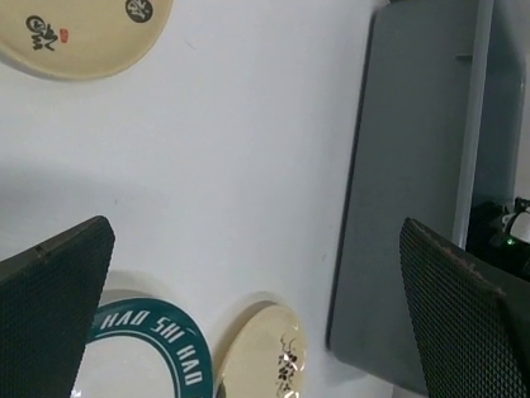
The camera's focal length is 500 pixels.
Along the approach vector, what's the offset from the TCP to the small cream plate at [263, 368] in centimetres? Just the number.
=> 7.1
